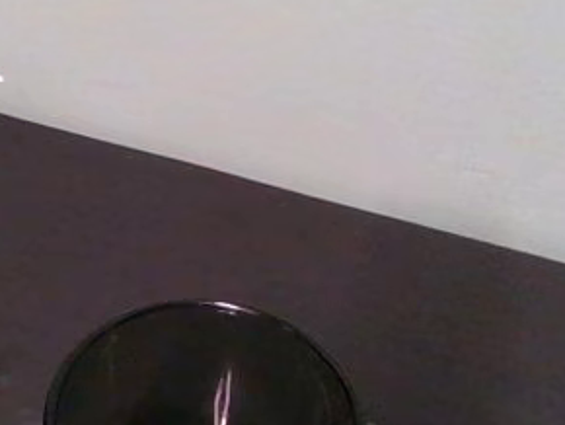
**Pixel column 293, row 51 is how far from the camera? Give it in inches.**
12 in

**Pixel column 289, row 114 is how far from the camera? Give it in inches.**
13 in

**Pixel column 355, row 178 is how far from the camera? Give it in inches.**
13 in

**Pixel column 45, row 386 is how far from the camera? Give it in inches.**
10 in

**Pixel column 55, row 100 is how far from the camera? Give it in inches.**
14 in

